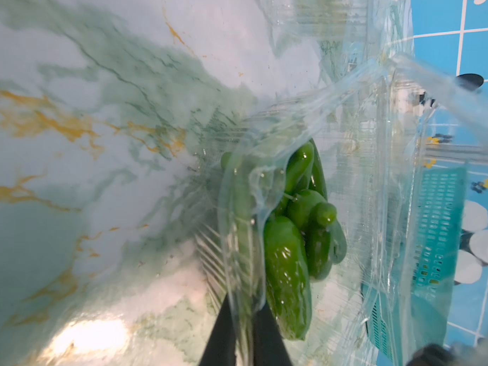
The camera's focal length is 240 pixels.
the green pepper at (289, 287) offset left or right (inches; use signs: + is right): +0.9
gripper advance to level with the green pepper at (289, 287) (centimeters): 1.3
